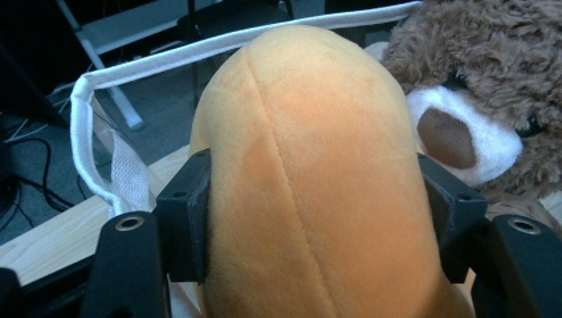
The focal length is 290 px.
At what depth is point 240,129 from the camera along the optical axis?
7.8 cm

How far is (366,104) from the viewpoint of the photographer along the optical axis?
0.253 ft

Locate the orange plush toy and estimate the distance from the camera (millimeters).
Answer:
[310, 151], 71 millimeters

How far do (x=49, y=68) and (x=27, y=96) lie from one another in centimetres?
43.5

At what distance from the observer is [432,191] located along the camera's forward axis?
0.079m

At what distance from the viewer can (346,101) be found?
7.6 centimetres

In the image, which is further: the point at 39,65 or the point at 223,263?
the point at 39,65

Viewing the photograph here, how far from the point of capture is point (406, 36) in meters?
0.166

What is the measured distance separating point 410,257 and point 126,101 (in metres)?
1.735

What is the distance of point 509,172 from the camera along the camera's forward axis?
5.79 inches

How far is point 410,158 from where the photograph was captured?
78mm

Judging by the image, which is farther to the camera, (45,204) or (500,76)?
(45,204)

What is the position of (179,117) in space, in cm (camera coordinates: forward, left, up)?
(145.5, 51.3, 21.4)

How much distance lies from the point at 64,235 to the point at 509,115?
435mm

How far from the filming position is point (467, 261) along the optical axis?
0.075 m

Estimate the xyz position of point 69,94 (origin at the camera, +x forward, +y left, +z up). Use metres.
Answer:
(1.631, 1.208, 0.370)

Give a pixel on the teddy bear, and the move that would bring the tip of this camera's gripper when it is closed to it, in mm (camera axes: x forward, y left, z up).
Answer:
(477,78), offset (19, -82, 45)

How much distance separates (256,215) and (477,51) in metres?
0.132

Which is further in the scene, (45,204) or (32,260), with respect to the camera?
(45,204)
